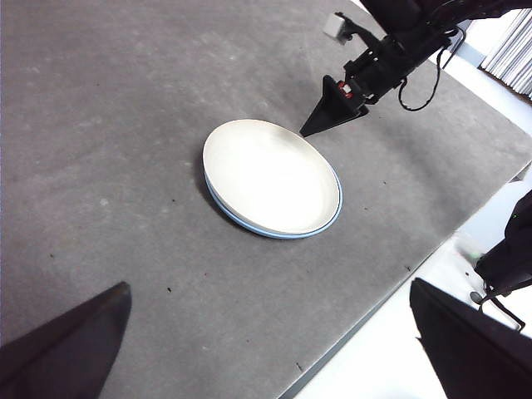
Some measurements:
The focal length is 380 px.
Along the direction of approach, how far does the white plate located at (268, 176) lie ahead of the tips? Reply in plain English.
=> Looking down the gripper's axis, the fingertips are behind the white plate located at (268, 176) by 41.3 centimeters.
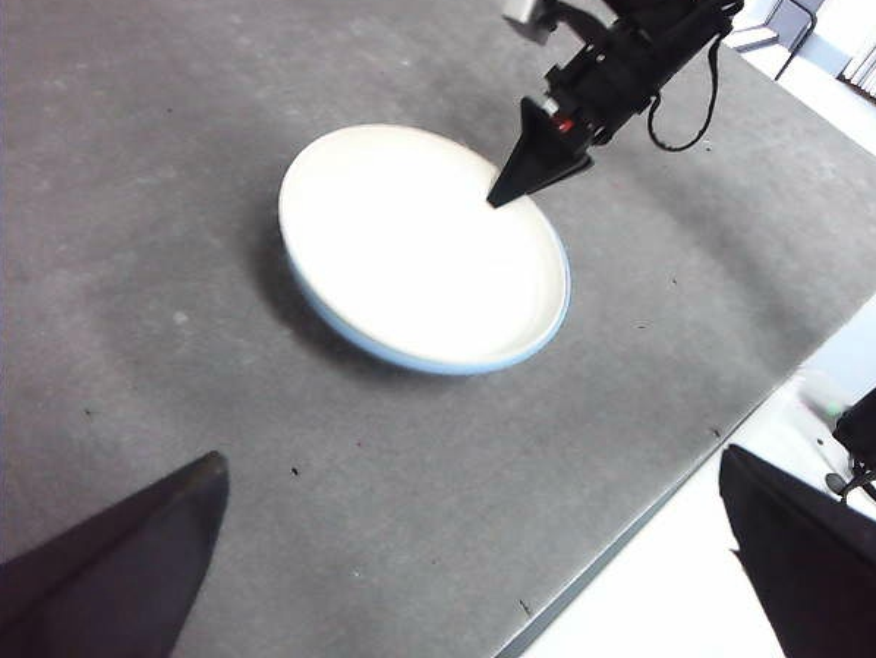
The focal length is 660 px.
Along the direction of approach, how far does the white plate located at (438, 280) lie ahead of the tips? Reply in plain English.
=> Looking down the gripper's axis, the fingertips are behind the white plate located at (438, 280) by 35.9 centimeters.
